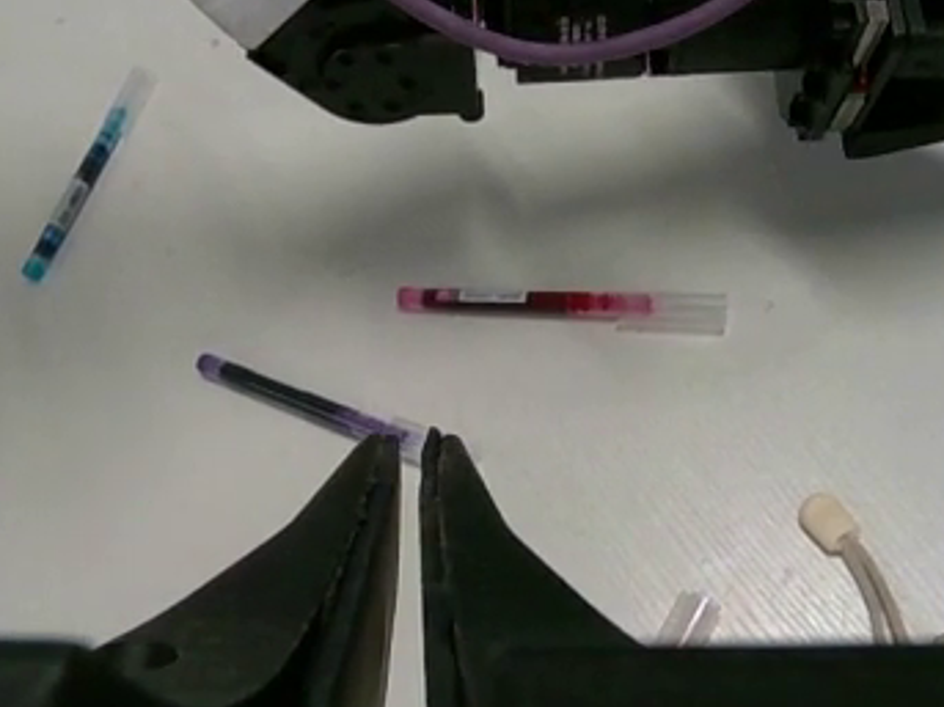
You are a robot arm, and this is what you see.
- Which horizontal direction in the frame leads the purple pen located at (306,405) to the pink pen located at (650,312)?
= right
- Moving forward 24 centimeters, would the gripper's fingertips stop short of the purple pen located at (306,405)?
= No.
